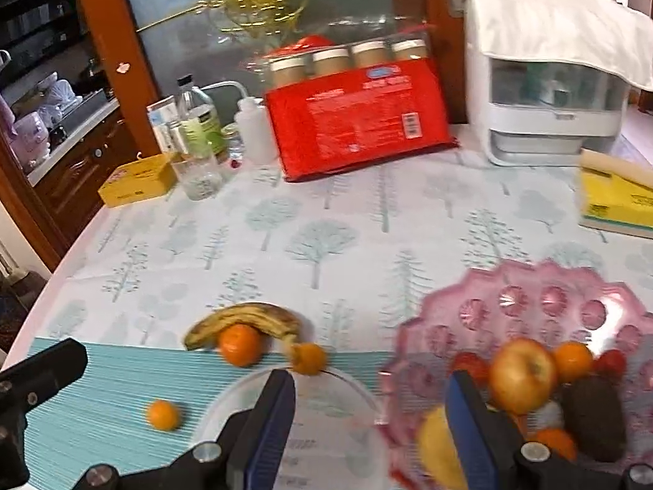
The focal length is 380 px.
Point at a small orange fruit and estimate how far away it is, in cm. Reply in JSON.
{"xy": [241, 346], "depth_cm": 36.8}
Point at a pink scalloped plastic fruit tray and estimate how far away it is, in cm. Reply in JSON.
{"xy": [546, 301], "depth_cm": 34.1}
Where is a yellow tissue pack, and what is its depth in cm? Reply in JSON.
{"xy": [148, 177], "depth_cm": 64.1}
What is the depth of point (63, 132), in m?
1.150
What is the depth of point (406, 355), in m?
0.302
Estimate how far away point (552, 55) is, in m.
0.395
